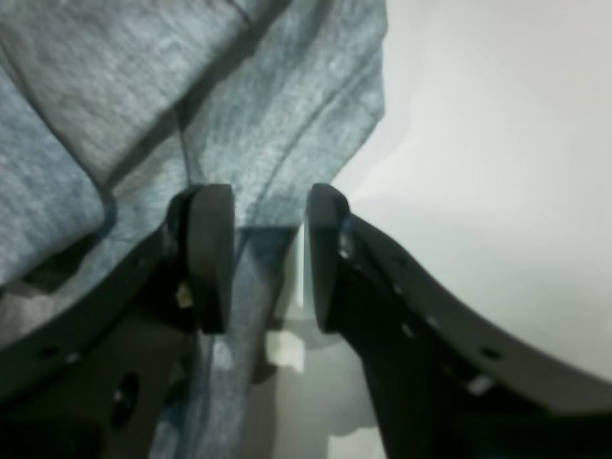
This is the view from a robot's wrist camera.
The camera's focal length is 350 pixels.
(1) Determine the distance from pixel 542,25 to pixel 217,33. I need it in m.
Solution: roughly 0.104 m
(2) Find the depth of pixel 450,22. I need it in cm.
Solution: roughly 11.4 cm
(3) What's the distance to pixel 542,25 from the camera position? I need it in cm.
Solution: roughly 11.6 cm
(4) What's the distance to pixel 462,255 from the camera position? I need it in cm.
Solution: roughly 13.0 cm
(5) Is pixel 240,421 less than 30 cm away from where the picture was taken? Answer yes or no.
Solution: yes
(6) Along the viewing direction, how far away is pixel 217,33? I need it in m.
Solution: roughly 0.089 m
